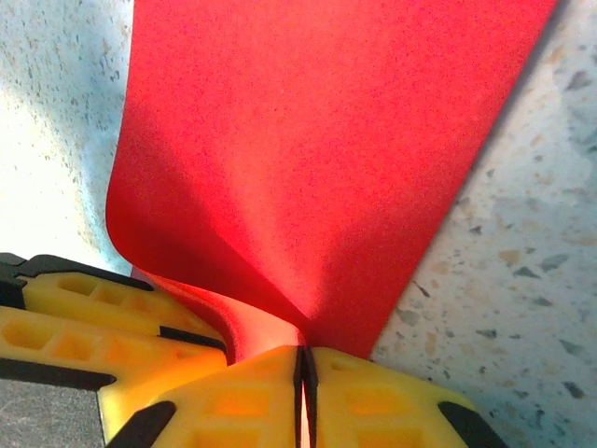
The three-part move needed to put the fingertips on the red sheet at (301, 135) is 0 cm left, 6 cm up and 1 cm forward.
